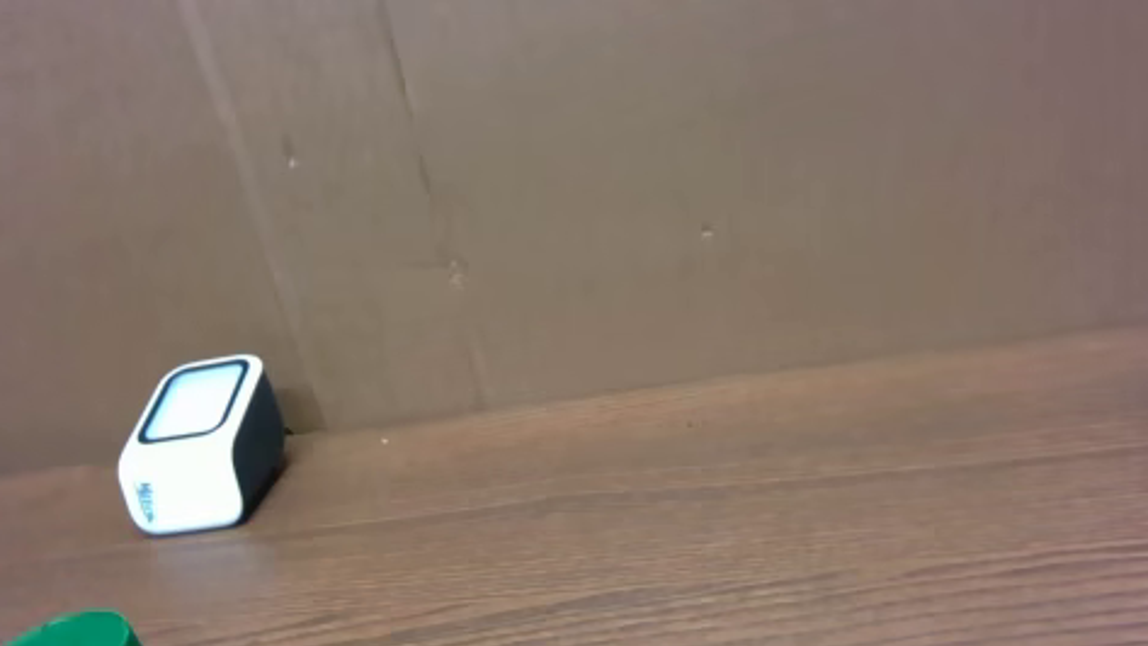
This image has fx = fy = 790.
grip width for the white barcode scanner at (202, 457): 11.5 centimeters
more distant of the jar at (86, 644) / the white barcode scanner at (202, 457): the white barcode scanner
